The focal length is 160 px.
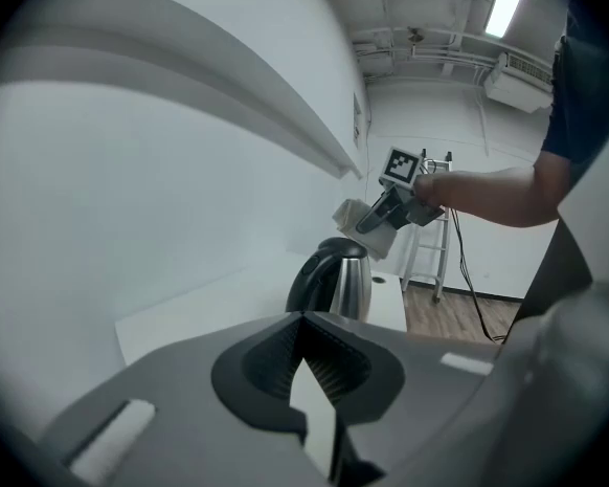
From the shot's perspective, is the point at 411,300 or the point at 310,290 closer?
the point at 310,290

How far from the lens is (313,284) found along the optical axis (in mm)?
212

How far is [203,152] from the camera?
373mm

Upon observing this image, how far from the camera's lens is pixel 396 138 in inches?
67.79

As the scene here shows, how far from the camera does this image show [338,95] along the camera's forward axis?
784 mm

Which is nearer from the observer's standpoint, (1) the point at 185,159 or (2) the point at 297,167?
(1) the point at 185,159

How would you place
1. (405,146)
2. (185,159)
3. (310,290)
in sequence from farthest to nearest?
(405,146) → (185,159) → (310,290)

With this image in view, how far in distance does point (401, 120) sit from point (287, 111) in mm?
2067

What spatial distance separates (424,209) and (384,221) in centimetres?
8.8

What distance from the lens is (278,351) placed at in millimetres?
81

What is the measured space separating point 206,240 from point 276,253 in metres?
0.41

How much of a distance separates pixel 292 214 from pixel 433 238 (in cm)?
206.6

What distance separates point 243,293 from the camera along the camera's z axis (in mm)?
458

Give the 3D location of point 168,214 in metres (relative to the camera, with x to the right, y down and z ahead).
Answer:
(-0.355, -0.075, 0.336)

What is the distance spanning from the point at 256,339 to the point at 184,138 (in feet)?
1.65

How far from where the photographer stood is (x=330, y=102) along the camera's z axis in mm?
683

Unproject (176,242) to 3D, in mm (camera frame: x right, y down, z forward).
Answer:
(-355, -1, 368)

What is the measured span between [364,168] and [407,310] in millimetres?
1897

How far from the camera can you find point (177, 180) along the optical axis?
33.3 centimetres

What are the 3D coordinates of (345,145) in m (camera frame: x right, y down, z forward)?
(0.309, -0.734, 1.039)

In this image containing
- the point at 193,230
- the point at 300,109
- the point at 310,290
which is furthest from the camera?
the point at 300,109

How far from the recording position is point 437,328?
1.26 metres

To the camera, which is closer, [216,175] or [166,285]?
[166,285]
